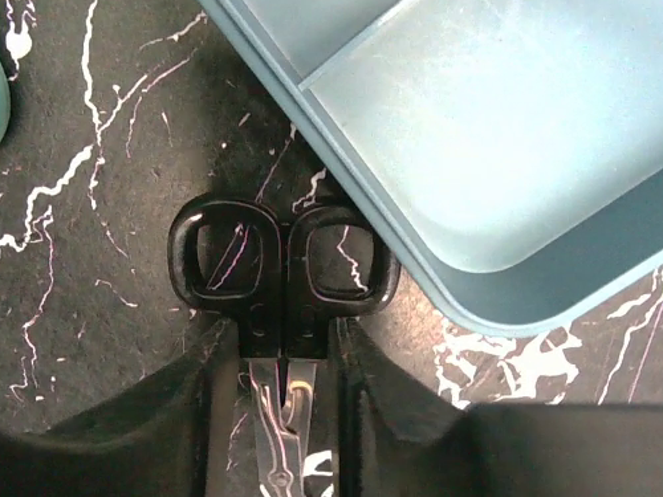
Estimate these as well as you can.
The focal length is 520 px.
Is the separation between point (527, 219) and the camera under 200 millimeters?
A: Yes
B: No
A
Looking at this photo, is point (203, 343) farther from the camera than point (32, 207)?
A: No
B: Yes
A
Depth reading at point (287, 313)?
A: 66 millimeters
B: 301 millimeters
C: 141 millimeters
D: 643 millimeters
C
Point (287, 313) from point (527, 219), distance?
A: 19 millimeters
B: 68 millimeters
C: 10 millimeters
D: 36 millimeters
B
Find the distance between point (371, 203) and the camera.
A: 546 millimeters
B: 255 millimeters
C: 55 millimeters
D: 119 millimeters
D
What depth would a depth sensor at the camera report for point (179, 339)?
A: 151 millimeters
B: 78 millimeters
A
